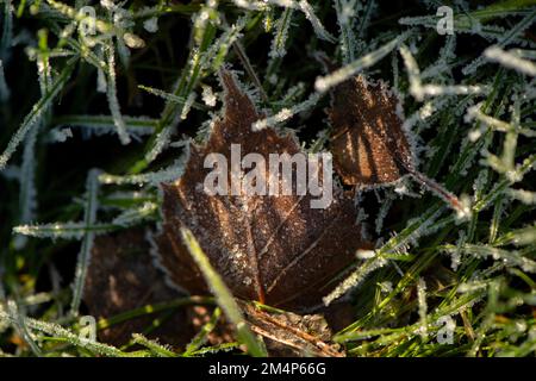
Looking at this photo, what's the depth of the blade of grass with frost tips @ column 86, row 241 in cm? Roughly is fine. The blade of grass with frost tips @ column 86, row 241 sits about 21 cm away.
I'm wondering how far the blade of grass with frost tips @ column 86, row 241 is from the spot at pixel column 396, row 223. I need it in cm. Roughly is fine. Close to 7 cm.
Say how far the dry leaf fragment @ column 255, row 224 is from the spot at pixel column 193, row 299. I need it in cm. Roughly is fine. The distance is about 3 cm.
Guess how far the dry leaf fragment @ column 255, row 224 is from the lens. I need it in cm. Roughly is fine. 19 cm or so.
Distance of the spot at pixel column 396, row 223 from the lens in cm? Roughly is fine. Maybe 20 cm.
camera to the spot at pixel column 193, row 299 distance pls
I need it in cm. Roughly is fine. Somewhere near 21 cm.
